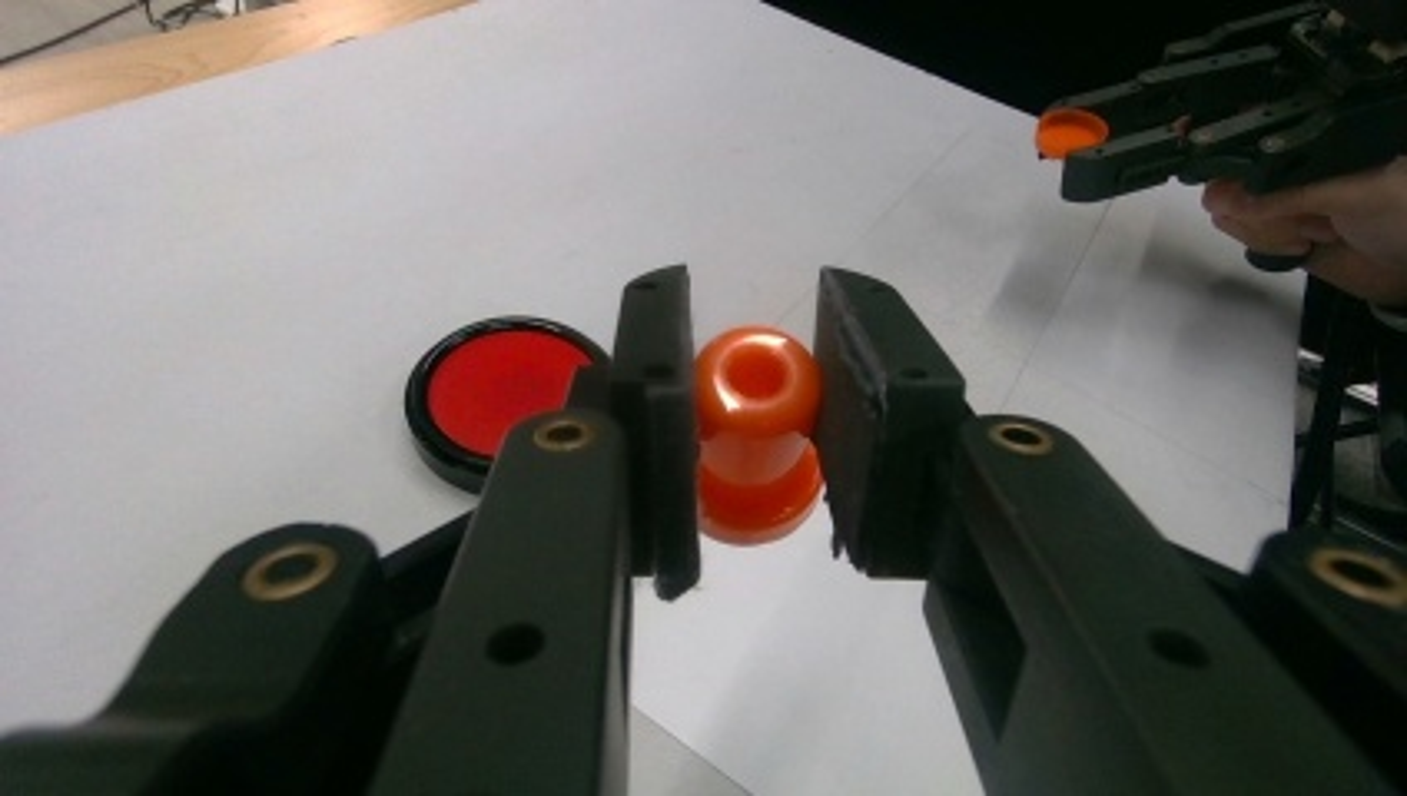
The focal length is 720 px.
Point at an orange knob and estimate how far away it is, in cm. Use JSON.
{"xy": [754, 369], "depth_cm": 10.4}
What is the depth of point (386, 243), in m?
0.285
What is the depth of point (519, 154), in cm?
34.4
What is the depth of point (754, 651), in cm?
19.9
